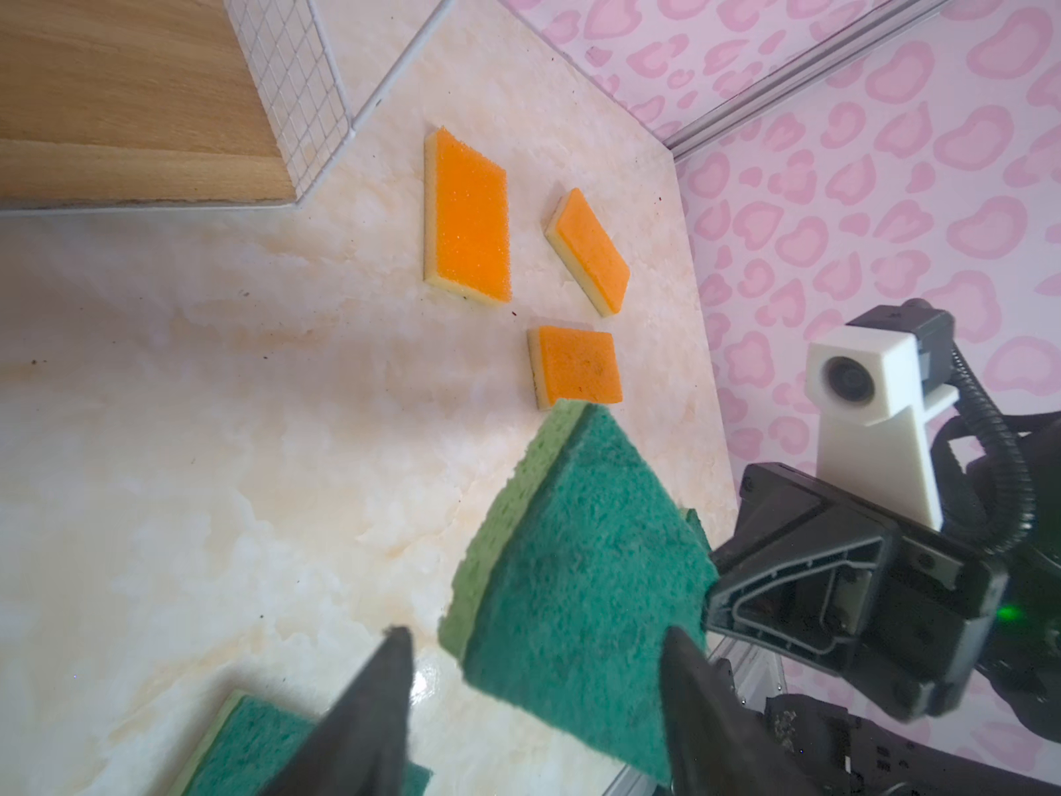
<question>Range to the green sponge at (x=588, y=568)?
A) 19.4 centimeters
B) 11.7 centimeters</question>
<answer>B</answer>
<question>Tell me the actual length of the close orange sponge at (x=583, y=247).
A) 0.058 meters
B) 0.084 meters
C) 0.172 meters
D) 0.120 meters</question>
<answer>D</answer>
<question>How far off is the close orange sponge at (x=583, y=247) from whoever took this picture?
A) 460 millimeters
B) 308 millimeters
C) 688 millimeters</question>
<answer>A</answer>
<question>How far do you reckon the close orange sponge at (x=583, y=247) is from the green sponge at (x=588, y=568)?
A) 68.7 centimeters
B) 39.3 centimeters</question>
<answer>B</answer>
